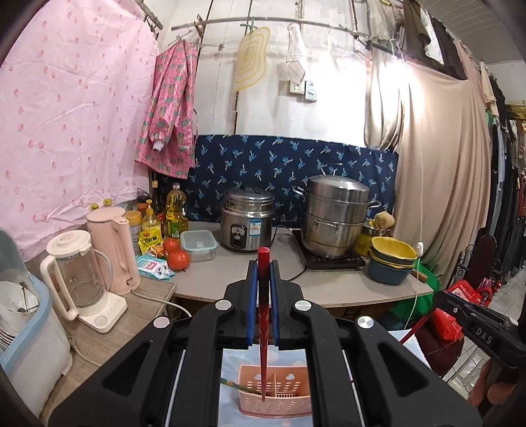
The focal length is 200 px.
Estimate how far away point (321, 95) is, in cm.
104.1
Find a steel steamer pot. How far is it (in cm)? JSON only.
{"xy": [337, 202], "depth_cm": 72.7}
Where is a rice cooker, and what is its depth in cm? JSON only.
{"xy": [247, 206], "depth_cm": 83.5}
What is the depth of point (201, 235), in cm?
86.3
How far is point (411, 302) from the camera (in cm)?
73.7
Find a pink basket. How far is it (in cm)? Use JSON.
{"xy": [287, 381], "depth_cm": 28.9}
